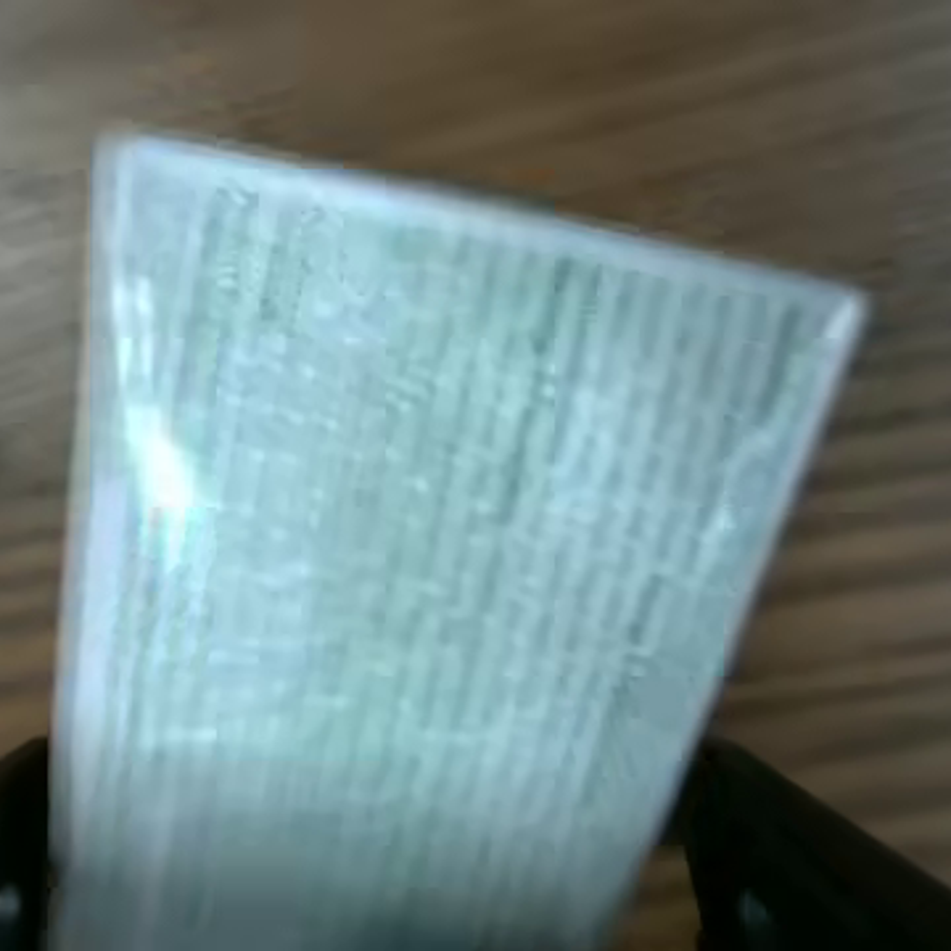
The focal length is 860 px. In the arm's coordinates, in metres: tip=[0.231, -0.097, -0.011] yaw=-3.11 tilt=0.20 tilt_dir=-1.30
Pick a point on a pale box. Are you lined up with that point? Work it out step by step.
Pale box: pixel (413, 582)
Where the gripper would land: (379, 781)
Gap right in the picture ≈ 0.003 m
Gap up in the picture ≈ 0.029 m
Picture right, in the arm's axes = (cos(yaw), sin(yaw)) = (cos(-3.11), sin(-3.11)) = (-1.000, -0.032)
Picture up, in the arm's axes = (-sin(yaw), cos(yaw)) = (0.032, -1.000)
Move = gap right × picture right + gap up × picture up = 0.003 × (-1.000, -0.032) + 0.029 × (0.032, -1.000) = (-0.002, -0.029) m
Target = tip + move = (0.231, -0.097) + (-0.002, -0.029) = (0.229, -0.126) m
Length of the move = √((-0.002)² + (-0.029)²) = 0.029 m
Lined up (within 0.02 m)? 0.029 ≥ 0.02, so no
